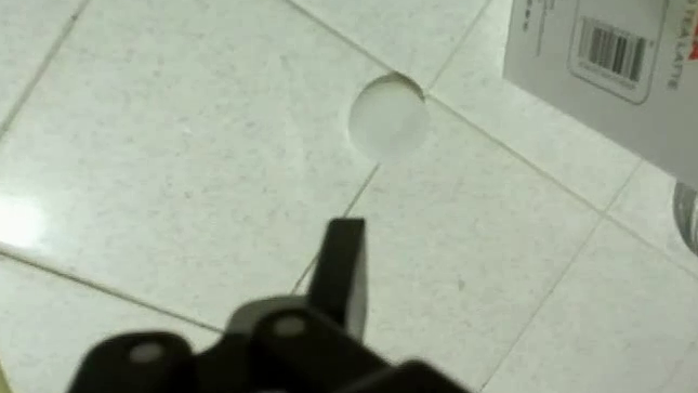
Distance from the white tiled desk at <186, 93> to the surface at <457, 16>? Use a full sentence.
The surface at <457, 16> and the white tiled desk at <186, 93> sit about 95 millimetres from each other.
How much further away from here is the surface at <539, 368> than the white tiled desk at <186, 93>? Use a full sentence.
How much farther the surface at <539, 368> is than the white tiled desk at <186, 93> from the camera: 111 millimetres.
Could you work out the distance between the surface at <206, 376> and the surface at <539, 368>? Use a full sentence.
The distance of the surface at <206, 376> from the surface at <539, 368> is about 273 millimetres.
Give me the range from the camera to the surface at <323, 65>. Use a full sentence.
In camera coordinates, the surface at <323, 65> has a depth of 261 millimetres.
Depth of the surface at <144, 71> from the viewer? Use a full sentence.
The distance from the camera to the surface at <144, 71> is 242 millimetres.
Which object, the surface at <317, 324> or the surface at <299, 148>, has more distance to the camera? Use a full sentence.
From the camera's viewpoint, the farther of the surface at <317, 324> and the surface at <299, 148> is the surface at <299, 148>.
